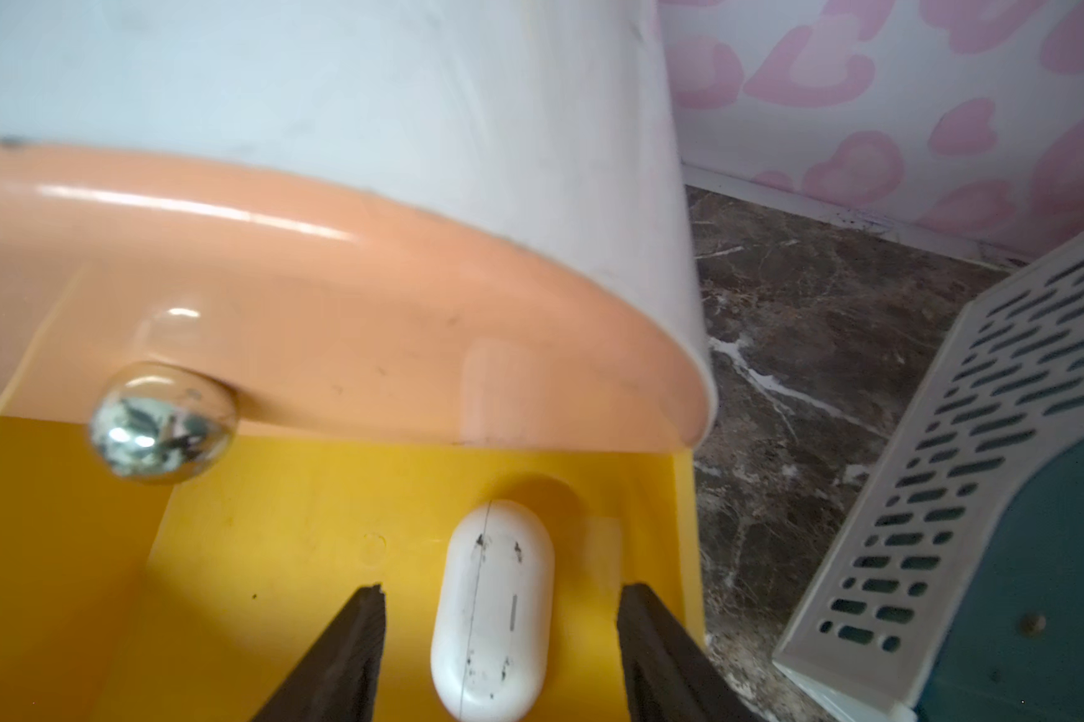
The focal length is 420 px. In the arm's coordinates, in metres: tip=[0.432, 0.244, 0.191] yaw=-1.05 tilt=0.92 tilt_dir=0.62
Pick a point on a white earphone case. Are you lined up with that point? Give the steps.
White earphone case: pixel (491, 613)
Going straight down, the gripper lands at: (514, 604)
Error right in the picture ≈ -0.007 m
Error up in the picture ≈ -0.003 m
Picture right, in the arm's axes = (cos(yaw), sin(yaw)) = (cos(-1.05), sin(-1.05)) = (0.498, -0.867)
Picture up, in the arm's axes = (-sin(yaw), cos(yaw)) = (0.867, 0.498)
Move = error right * picture right + error up * picture up = -0.007 * (0.498, -0.867) + (-0.003) * (0.867, 0.498) = (-0.006, 0.005) m
New position = tip + move = (0.432, 0.244) + (-0.006, 0.005) = (0.426, 0.249) m
Distance to move = sqrt((-0.006)^2 + 0.005^2) = 0.008 m
Lined up (within 0.02 m)? 0.008 < 0.02, so yes
